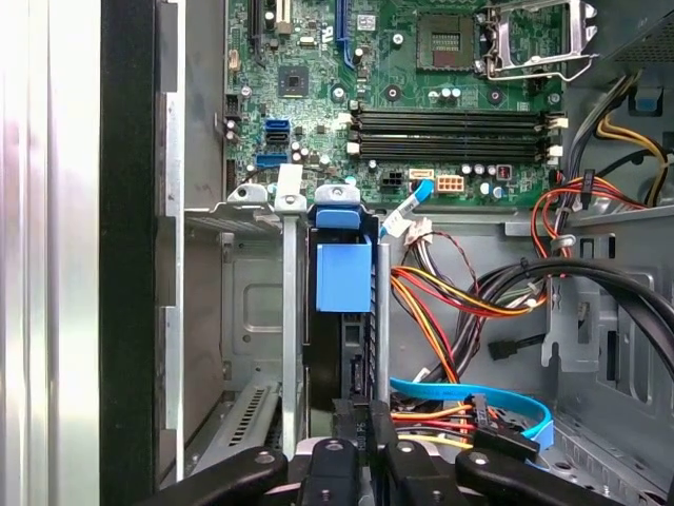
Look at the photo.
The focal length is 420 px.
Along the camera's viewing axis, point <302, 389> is 17 cm out.
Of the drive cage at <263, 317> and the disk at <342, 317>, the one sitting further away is the drive cage.
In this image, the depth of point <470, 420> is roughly 16 cm.
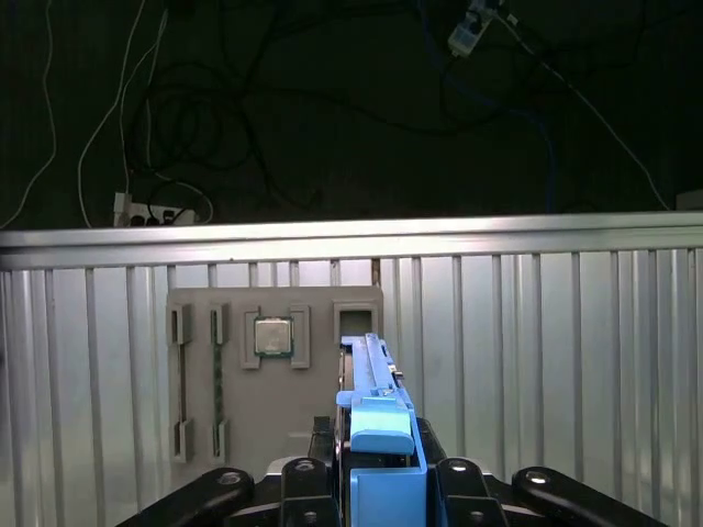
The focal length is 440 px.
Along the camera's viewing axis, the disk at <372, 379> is 17 cm out.
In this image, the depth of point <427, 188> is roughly 123 cm.
